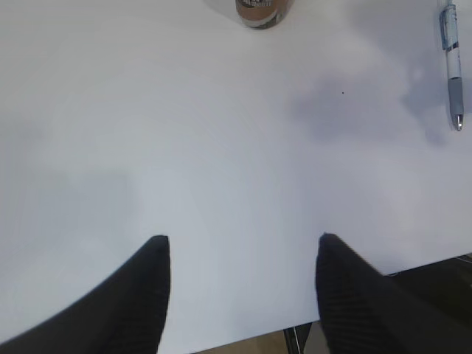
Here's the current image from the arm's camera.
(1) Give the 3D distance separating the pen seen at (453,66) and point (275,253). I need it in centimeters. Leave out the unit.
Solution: 26.9
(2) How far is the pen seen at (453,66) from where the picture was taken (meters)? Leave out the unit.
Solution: 0.383
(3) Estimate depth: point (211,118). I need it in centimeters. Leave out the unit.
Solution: 39.8
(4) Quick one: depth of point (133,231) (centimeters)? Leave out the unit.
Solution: 38.4
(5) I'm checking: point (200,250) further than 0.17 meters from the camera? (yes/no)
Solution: Yes.
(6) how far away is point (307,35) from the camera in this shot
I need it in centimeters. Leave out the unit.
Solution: 40.6
